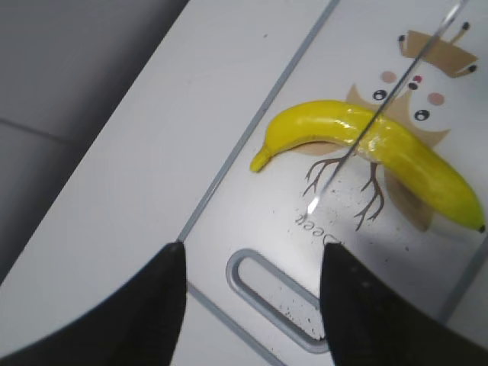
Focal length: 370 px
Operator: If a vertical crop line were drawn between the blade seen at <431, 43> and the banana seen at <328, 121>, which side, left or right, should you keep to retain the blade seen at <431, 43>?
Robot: Right.
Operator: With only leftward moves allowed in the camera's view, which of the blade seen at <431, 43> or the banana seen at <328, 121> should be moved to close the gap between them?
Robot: The blade.
